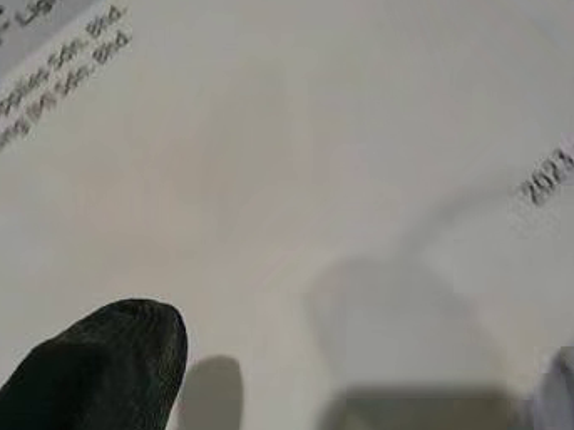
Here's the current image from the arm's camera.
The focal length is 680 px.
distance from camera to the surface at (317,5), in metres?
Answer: 0.167
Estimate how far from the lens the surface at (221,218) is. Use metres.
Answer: 0.152
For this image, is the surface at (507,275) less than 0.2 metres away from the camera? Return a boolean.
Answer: True
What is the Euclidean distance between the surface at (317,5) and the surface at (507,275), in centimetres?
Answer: 7.9
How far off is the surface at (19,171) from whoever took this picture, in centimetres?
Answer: 15.9
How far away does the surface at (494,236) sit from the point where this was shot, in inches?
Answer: 5.8
